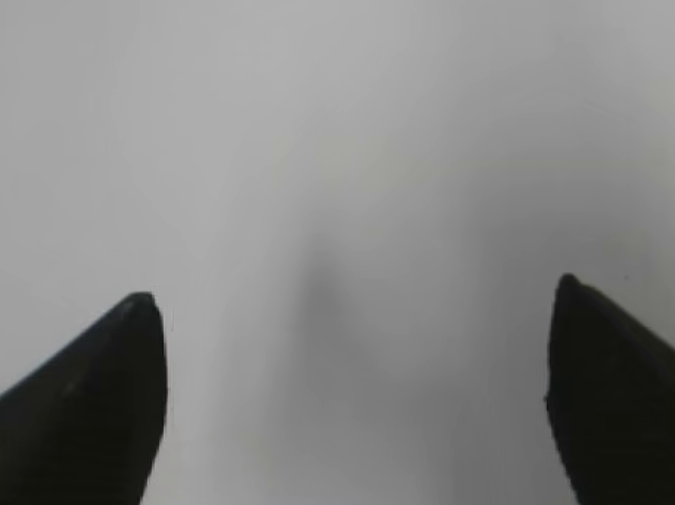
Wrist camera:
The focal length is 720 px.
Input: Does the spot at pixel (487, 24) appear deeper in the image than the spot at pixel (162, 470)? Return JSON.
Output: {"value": true}
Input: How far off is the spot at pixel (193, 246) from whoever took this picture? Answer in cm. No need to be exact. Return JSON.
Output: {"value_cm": 23}
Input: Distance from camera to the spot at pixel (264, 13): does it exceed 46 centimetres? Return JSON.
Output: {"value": false}
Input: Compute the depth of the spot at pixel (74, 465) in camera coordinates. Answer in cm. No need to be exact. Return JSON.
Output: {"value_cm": 9}
